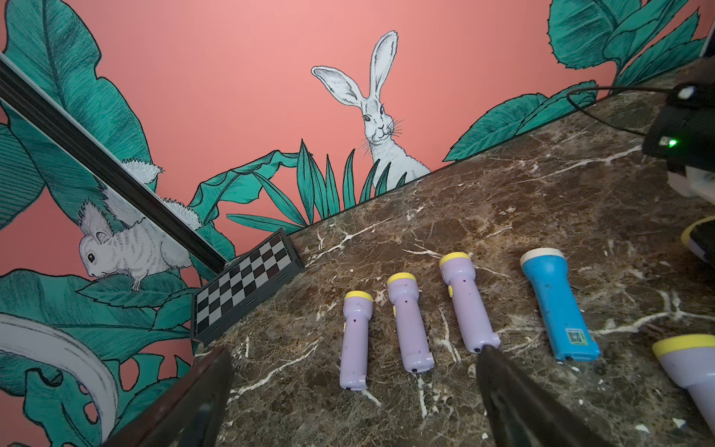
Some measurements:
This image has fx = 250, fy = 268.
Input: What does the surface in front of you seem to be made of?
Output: Polished, veined marble or similar stone
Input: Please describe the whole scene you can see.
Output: Several flashlights are laid out on a dark brown, veined surface, most of them lilac with yellow ends and one blue with a white end. Nearby is a black-and-white checkered panel in a dark frame. Behind it all is a pink wall mural with green leaves, a white rabbit and a squirrel-like animal.
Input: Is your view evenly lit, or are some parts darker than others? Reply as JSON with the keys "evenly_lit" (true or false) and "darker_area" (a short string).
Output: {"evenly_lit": false, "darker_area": "bottom edge"}
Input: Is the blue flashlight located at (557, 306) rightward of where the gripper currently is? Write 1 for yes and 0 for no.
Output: 1
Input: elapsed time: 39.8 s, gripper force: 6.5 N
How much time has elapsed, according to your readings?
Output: The elapsed time is 39.8 s.
